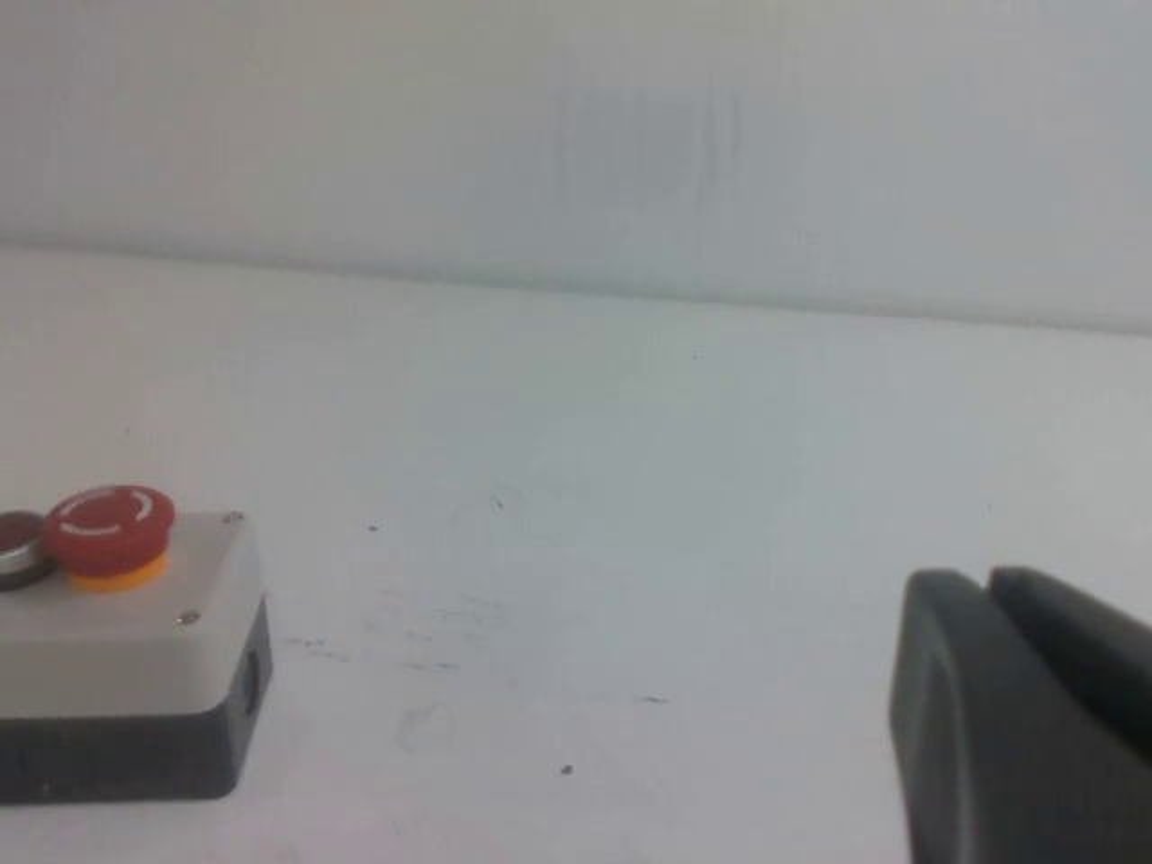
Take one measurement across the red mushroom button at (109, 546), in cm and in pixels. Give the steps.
Real span ≈ 3.4 cm
Opposite edges: (109, 486), (109, 591)
Span in the image = 591 - 486 = 105 px
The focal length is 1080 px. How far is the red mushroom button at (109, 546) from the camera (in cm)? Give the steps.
Distance = focal length × real span / span in the image = 1080 × 3.4 / 105 = 35.0 cm
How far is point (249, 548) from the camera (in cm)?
36.5
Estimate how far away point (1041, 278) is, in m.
0.681
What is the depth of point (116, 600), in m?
0.330
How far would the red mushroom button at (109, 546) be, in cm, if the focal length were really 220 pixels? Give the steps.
Distance = focal length × real span / span in the image = 220 × 3.4 / 105 = 7.1 cm
